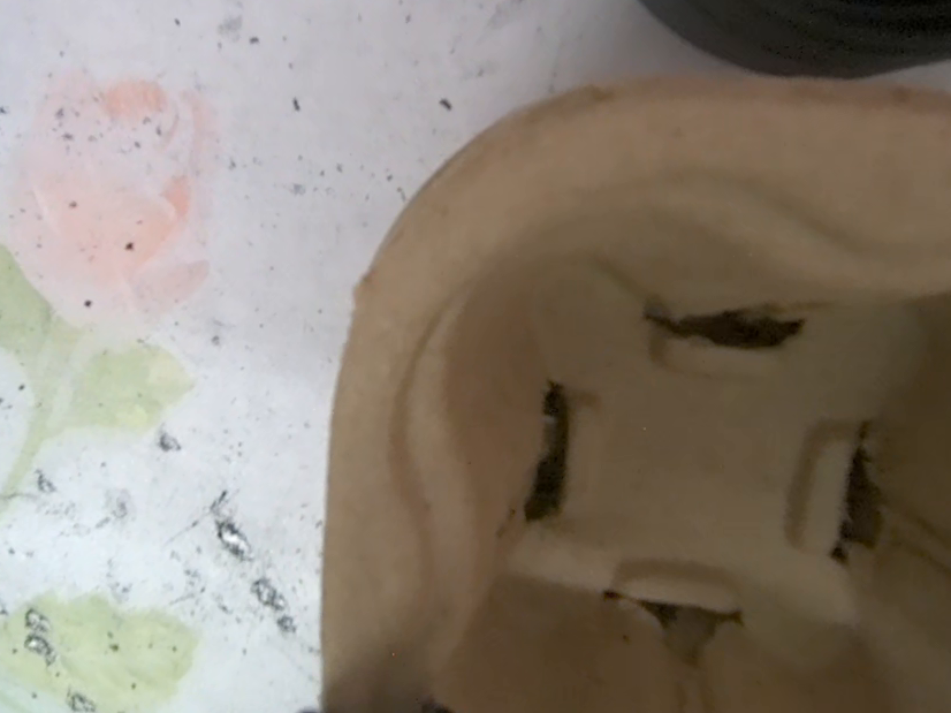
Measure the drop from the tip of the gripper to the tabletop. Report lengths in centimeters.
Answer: 6.4 cm
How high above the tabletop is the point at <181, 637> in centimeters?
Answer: 0.0 cm
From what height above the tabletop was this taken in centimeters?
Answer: 14.8 cm
